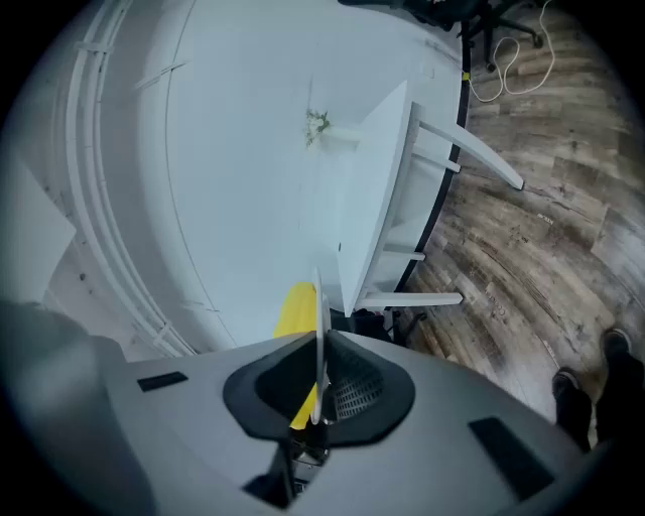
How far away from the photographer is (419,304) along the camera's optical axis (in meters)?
0.78

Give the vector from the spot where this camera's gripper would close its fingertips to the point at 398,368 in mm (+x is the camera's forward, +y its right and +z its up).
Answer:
(-50, 40, 3)

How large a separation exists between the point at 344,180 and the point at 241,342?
2.81 m

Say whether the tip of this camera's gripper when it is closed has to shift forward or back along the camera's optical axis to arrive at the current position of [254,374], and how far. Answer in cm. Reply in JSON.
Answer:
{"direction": "back", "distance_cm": 5.7}

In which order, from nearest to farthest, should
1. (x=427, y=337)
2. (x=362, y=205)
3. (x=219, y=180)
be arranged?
(x=362, y=205) < (x=219, y=180) < (x=427, y=337)

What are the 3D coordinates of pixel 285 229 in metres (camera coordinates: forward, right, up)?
(1.162, -0.312, 0.220)

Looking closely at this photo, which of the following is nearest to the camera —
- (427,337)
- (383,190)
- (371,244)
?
(383,190)

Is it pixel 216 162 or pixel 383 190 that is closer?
pixel 383 190

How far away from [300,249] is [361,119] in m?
1.02

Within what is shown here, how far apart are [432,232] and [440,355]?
1.03 m

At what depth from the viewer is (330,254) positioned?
1.30 m

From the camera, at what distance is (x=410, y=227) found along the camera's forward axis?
3.807 ft

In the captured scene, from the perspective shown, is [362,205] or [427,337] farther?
[427,337]

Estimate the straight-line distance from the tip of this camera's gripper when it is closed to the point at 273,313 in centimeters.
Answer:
187.3

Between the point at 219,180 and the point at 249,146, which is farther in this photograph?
the point at 219,180

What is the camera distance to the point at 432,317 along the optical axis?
3.526 feet

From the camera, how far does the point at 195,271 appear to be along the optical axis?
4.548 feet

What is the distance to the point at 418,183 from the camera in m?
0.97

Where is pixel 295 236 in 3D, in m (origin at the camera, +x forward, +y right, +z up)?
(1.196, -0.237, 0.168)

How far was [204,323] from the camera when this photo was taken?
1.94 metres

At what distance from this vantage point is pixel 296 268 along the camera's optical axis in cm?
137.6

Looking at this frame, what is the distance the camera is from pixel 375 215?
492 millimetres

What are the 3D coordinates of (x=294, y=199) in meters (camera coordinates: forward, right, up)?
(1.035, -0.219, 0.416)

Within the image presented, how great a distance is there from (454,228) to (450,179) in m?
0.40

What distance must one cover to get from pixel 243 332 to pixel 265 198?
2032 mm

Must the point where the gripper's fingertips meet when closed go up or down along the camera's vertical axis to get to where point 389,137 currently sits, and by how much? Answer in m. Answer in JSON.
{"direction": "up", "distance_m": 0.426}

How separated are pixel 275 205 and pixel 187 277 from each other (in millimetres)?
1463
